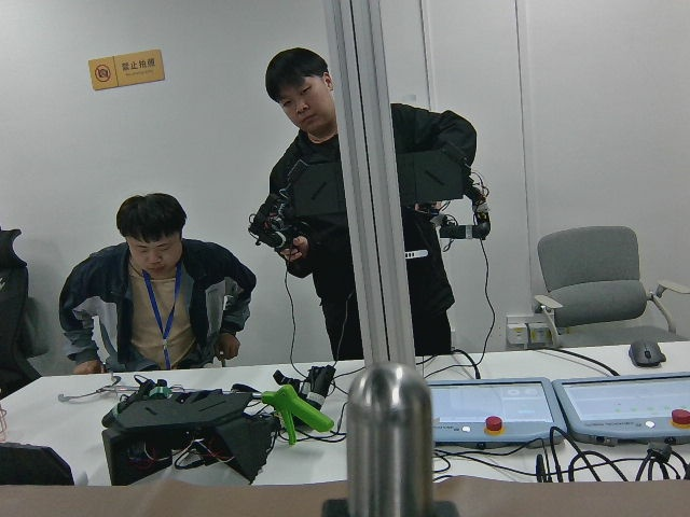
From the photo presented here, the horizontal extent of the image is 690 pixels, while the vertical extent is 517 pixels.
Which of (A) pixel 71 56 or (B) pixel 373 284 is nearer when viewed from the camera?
(B) pixel 373 284

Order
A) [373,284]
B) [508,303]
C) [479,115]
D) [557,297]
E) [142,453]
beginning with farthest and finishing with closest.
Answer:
[508,303], [479,115], [557,297], [142,453], [373,284]

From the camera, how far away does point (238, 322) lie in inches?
69.36

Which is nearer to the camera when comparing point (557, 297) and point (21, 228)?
point (557, 297)

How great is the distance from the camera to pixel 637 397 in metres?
0.959

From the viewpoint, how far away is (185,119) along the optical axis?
8.522 ft

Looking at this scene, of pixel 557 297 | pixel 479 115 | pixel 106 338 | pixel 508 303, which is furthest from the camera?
pixel 508 303

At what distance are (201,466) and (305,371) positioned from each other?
43.1cm

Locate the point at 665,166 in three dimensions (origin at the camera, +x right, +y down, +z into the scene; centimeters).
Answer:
(152.6, -43.3, 237.5)

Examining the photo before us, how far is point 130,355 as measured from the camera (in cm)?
161.6

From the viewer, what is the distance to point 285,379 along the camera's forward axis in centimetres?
110.8

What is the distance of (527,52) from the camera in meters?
2.356

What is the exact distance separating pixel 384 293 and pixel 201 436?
570 mm

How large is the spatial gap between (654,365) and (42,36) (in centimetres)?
305.8

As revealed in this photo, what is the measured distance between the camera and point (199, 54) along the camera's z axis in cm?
252.7

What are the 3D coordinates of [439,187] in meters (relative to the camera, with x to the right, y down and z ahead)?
(0.219, -0.163, 1.173)

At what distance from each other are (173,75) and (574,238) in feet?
6.962

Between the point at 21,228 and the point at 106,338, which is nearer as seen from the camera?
the point at 106,338

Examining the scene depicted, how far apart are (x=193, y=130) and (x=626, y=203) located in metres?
2.211

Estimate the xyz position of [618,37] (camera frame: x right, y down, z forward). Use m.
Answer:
(1.257, -1.018, 2.296)

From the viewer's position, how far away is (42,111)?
2.671 meters

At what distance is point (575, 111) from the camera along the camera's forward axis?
2381 millimetres

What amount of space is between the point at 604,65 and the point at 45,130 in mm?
2863
